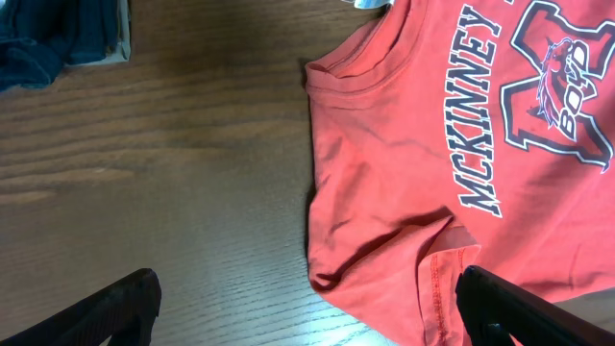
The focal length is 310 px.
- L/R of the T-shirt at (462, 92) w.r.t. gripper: right
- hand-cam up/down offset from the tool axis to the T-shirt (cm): 1.2 up
